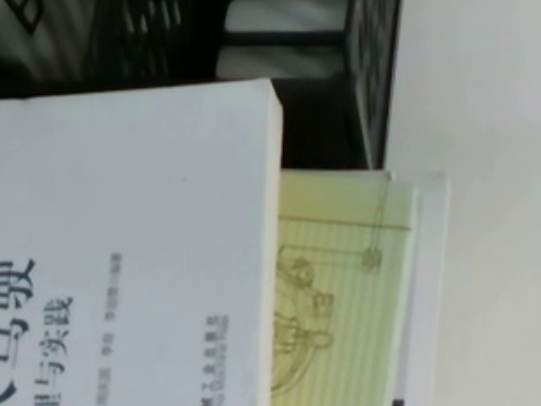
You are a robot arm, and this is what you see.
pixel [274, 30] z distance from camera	44 cm
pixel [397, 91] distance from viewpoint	42 cm
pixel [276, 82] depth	33 cm
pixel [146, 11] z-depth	39 cm
